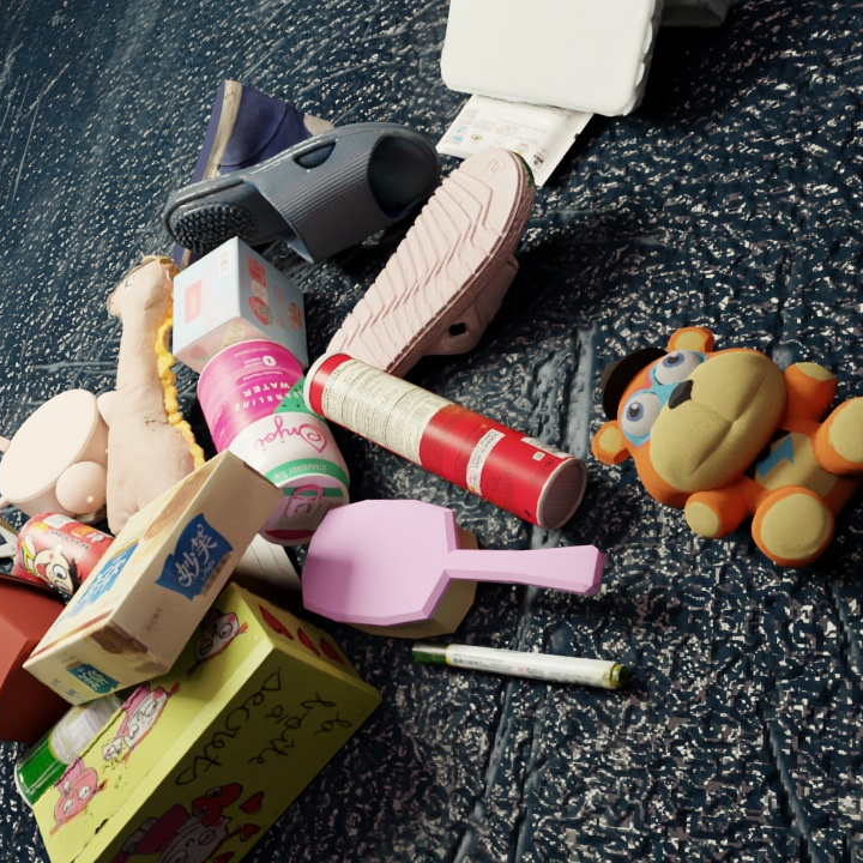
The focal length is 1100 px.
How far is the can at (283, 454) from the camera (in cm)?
86.8
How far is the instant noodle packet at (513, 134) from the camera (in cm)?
89.1
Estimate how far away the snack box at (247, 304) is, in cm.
95.9
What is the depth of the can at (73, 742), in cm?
86.4
